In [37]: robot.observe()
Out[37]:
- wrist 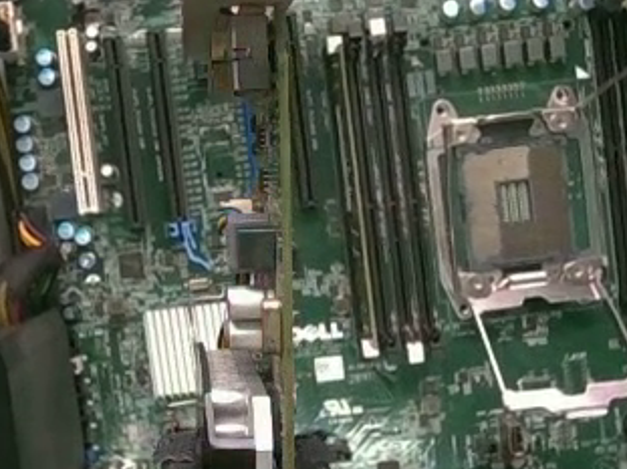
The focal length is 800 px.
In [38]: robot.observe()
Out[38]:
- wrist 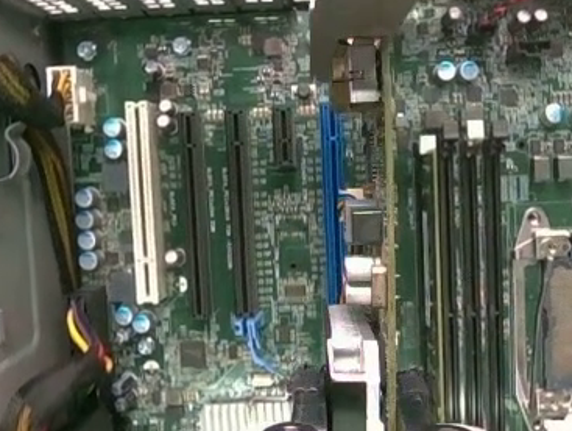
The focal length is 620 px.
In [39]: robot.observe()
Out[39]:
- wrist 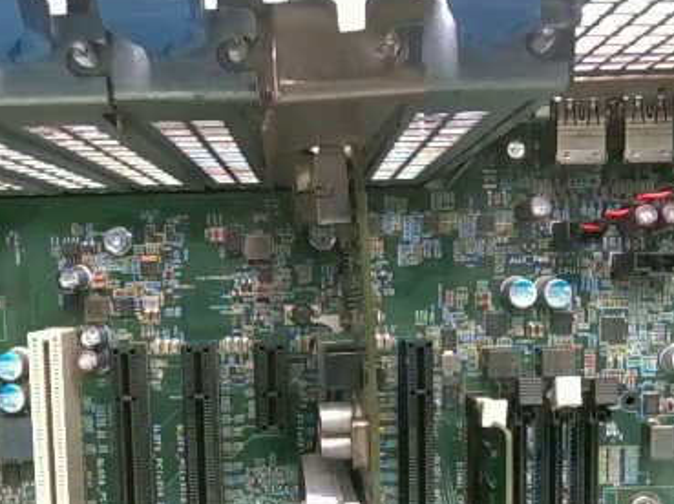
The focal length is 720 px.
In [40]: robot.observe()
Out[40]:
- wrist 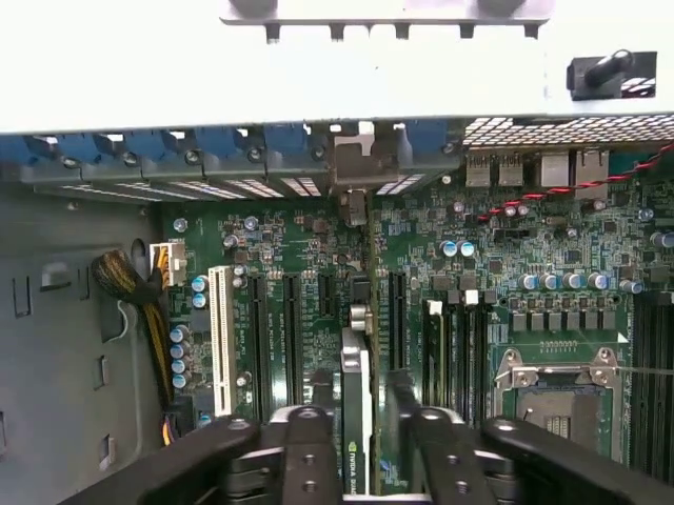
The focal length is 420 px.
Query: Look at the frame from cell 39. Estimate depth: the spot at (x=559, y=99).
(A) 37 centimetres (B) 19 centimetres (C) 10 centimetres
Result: B
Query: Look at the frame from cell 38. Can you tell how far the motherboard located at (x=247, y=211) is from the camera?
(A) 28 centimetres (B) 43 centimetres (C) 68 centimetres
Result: A
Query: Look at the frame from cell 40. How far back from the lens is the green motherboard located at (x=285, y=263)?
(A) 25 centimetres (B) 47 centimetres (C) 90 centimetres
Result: A
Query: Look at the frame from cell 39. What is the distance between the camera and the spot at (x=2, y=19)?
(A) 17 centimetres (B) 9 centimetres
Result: B
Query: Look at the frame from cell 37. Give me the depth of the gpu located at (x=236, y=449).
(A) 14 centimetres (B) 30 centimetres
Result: A
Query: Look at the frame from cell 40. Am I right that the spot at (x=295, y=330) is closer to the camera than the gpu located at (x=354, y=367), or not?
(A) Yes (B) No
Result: B
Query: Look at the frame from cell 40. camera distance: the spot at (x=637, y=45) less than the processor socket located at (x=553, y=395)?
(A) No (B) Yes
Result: B
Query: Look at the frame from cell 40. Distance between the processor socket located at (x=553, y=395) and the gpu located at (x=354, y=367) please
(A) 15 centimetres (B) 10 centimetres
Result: A
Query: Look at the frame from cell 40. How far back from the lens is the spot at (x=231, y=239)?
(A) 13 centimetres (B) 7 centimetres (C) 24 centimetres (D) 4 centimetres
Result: C
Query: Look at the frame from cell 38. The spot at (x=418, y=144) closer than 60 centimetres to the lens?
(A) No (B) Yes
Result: B
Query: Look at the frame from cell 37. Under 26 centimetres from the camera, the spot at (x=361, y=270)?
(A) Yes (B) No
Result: B
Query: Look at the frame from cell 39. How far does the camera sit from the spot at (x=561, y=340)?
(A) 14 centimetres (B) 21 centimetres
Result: B
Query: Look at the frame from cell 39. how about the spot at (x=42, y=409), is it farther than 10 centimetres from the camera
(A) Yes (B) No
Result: A
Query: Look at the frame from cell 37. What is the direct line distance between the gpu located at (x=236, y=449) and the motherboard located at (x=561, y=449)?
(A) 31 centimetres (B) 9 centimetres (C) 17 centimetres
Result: A
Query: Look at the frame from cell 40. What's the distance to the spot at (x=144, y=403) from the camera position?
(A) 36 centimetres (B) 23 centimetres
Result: B
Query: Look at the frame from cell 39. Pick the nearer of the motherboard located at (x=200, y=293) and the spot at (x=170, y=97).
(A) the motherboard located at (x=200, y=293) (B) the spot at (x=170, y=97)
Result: B
